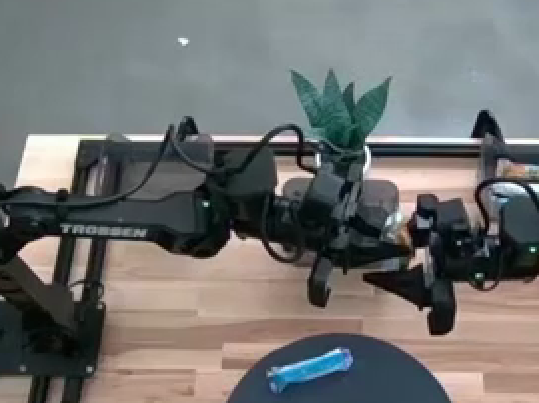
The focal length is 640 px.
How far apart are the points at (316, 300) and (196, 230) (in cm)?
15.9
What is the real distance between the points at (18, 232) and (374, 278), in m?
0.389
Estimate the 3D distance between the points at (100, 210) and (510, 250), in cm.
45.3
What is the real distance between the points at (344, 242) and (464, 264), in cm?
14.6
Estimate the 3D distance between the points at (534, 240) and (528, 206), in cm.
4.1
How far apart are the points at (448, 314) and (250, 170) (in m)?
0.264
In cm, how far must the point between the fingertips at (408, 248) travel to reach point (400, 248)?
1.3
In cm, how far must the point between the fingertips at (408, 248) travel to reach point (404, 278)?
3.5
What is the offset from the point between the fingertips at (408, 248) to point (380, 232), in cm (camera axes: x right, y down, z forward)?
-3.2, -1.8, 0.3
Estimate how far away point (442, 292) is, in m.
0.694
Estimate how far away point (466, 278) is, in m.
0.754
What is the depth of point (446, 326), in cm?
71.3
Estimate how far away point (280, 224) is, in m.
0.727
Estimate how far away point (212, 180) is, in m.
0.667
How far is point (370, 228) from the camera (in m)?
0.738
